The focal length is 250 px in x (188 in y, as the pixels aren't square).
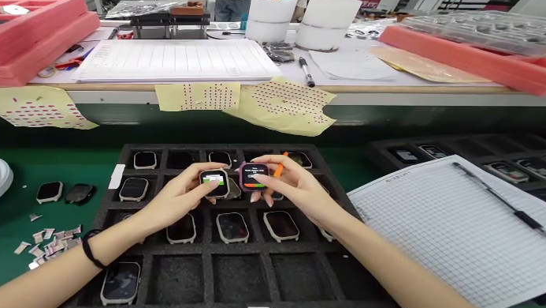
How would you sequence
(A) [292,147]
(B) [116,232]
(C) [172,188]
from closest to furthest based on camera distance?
1. (B) [116,232]
2. (C) [172,188]
3. (A) [292,147]

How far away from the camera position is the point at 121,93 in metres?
0.315

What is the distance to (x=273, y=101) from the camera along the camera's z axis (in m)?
0.396

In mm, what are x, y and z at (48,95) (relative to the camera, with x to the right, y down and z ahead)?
(-318, -107, 282)

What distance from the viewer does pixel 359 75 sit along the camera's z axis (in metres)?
0.424

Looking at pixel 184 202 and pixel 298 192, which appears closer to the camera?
pixel 184 202

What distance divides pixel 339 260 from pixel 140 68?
0.428m

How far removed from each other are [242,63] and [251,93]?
77mm

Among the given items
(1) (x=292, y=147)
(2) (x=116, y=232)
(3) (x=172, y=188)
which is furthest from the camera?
(1) (x=292, y=147)

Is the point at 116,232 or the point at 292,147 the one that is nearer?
the point at 116,232

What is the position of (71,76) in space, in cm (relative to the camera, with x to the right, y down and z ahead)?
(-27.8, -14.1, 28.0)

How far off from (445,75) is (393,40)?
0.615 feet

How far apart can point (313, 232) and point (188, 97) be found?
0.987 ft

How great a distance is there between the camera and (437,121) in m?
1.621

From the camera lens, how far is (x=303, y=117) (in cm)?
43.9

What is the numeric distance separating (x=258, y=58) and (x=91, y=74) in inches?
10.68

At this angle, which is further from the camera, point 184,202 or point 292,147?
point 292,147

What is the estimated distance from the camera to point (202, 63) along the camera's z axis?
0.368 meters

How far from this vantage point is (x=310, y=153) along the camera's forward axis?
51.3 centimetres

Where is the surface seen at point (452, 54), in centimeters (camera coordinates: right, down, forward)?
(30.8, -23.6, 51.8)

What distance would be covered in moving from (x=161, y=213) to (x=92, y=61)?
0.323 m

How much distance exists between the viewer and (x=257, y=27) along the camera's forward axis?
0.481 meters

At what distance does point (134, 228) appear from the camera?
264 mm
